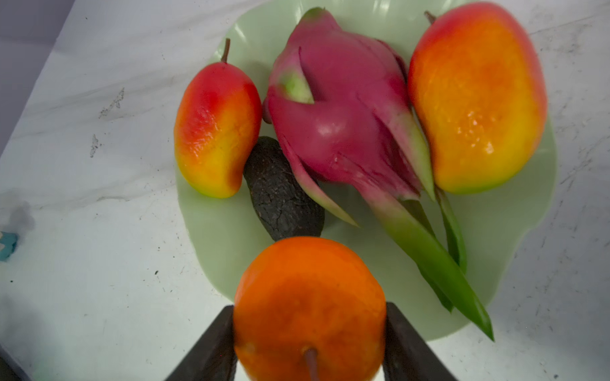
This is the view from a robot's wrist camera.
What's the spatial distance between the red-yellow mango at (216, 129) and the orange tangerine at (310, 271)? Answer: 0.095 meters
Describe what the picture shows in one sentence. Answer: A gripper holds a round orange fruit near a pale green dish containing a pink dragon fruit, two red-and-yellow mangoes and a dark avocado on a light marbled surface.
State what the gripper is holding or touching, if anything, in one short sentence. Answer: The gripper is holding a round orange fruit.
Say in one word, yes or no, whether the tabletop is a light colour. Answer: Yes
